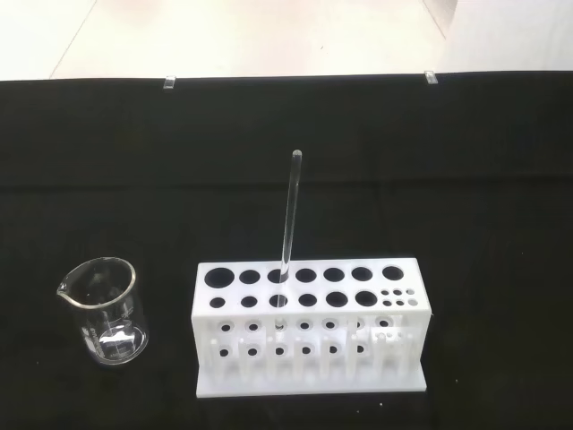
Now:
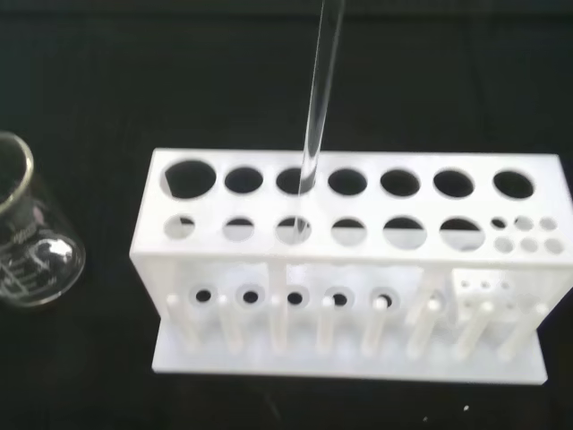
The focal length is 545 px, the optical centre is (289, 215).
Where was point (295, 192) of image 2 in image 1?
[278, 282]
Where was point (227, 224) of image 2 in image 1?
[242, 300]
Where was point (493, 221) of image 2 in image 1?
[382, 291]
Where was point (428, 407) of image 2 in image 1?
[360, 406]
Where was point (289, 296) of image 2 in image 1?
[276, 349]
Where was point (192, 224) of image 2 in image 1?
[223, 301]
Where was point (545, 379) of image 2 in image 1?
[426, 387]
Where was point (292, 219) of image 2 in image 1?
[276, 296]
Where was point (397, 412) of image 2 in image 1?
[342, 409]
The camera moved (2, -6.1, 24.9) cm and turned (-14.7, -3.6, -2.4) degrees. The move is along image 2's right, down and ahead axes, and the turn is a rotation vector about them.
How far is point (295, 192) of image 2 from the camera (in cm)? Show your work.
Same point in image 1: (278, 282)
Lens distortion: small
With the camera's turn undone = (278, 282) rotated by (14.7, 3.6, 2.4) degrees = (313, 142)
Disparity in y = 142 − 192 = -50 px
Pixels from centre = 142 − 215 = -73 px
Depth = (focal length × move down − pixels from centre × move ahead) / disparity = (545 × (-6.1) − (-73) × 24.9) / (-50) = (-3324.5 − (-1817.7)) / (-50) = -1506.8 / (-50) = 30.1 cm
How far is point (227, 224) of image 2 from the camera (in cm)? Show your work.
Same point in image 1: (242, 300)
Lens distortion: small
With the camera's turn undone = (242, 300) rotated by (14.7, 3.6, 2.4) degrees = (276, 158)
Disparity in y = 158 − 224 = -66 px
Pixels from centre = 158 − 215 = -57 px
Depth = (focal length × move down − pixels from centre × move ahead) / disparity = (545 × (-6.1) − (-57) × 24.9) / (-66) = (-3324.5 − (-1419.3)) / (-66) = -1905.2 / (-66) = 28.9 cm
